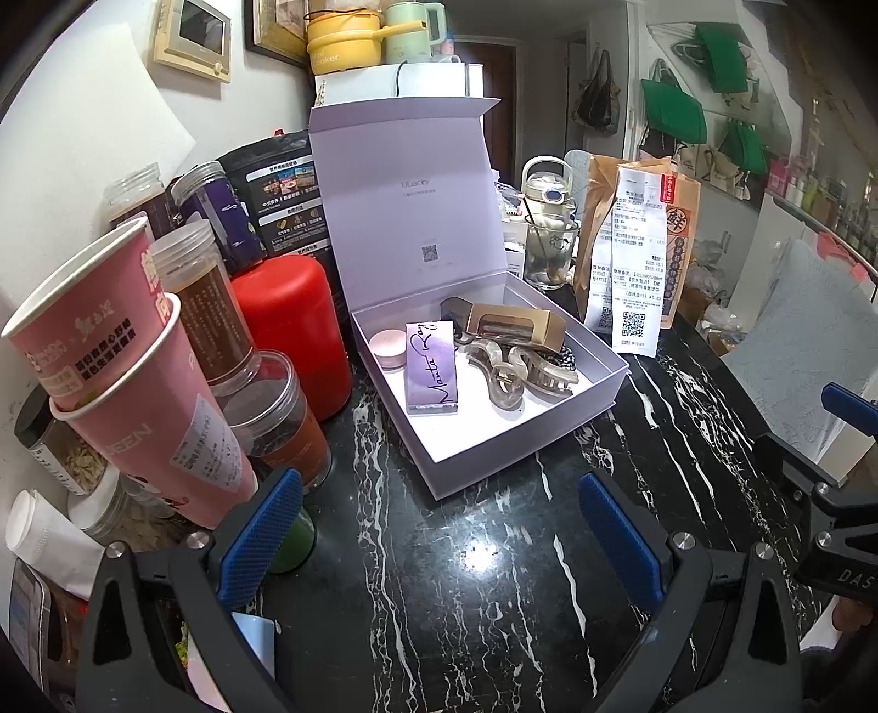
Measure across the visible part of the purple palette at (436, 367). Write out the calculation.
Physical size ≈ 5.1 cm
Endpoints: (405, 369), (455, 367)
Size in pixels = √((455 − 405)² + (369 − 367)²) = 50 px
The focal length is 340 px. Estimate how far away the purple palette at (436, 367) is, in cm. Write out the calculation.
Distance = focal length × physical size ÷ size in pixels = 340 × 5.1 ÷ 50 = 34.7 cm
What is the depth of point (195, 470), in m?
0.129
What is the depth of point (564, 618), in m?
0.188
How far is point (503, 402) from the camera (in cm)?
33.4
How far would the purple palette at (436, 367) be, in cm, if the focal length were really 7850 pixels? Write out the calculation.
Distance = focal length × physical size ÷ size in pixels = 7850 × 5.1 ÷ 50 = 800.7 cm
